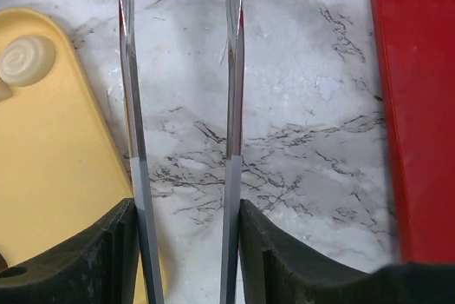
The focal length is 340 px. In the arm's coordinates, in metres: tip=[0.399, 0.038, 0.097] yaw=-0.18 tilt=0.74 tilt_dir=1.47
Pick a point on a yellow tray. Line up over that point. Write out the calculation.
Yellow tray: at (29, 166)
Spot straight below the gripper: (202, 174)
Offset right in the picture ≈ -0.119 m
Offset up in the picture ≈ 0.008 m
Picture right, in the arm's axes = (cos(yaw), sin(yaw)) = (cos(-0.18), sin(-0.18)) = (0.984, -0.179)
Picture up, in the arm's axes = (-sin(yaw), cos(yaw)) = (0.179, 0.984)
Move = offset right × picture right + offset up × picture up = -0.119 × (0.984, -0.179) + 0.008 × (0.179, 0.984) = (-0.116, 0.029) m
New position = tip + move = (0.399, 0.038) + (-0.116, 0.029) = (0.283, 0.067) m
Length of the move = √((-0.116)² + 0.029²) = 0.120 m
Already lined up (within 0.02 m)? 0.120 ≥ 0.02, so no
